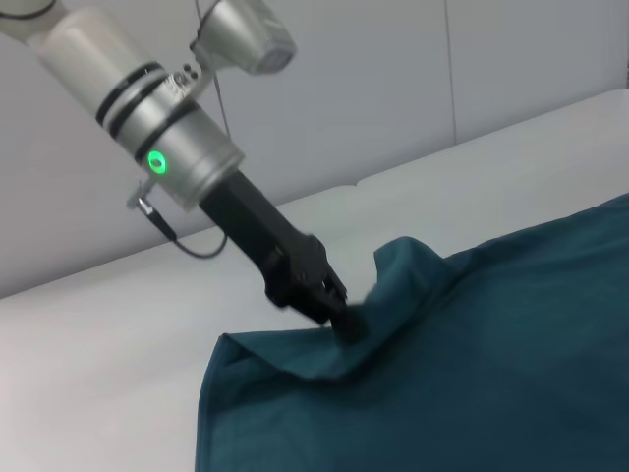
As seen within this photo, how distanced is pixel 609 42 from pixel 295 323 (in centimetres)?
81.7

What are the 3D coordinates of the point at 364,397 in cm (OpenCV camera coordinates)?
(3.4, 12.4, 46.0)

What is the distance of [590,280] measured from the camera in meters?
0.543

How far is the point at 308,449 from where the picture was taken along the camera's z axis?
0.424m

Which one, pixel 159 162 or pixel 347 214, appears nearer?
pixel 159 162

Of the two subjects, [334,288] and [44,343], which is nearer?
[334,288]

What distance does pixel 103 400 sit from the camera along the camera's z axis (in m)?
0.525

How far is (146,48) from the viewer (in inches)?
29.08

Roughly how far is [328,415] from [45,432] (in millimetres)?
240

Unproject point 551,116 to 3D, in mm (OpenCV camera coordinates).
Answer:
(398, -208, 1034)

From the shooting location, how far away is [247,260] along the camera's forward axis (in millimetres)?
733

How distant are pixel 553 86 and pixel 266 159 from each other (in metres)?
0.526

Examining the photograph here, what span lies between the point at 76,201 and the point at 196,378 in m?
0.367

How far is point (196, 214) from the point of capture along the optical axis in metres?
0.859

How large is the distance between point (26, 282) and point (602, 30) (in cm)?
99.1

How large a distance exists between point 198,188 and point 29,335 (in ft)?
1.154

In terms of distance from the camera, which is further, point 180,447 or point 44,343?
point 44,343

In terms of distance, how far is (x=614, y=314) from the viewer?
490mm

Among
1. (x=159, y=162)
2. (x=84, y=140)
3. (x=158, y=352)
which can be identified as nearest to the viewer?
(x=159, y=162)

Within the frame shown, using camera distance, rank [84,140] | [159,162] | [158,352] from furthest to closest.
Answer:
[84,140]
[158,352]
[159,162]

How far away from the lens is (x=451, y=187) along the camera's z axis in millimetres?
827

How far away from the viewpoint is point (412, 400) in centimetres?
44.8

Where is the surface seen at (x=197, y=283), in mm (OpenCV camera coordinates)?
(-145, 55, 701)
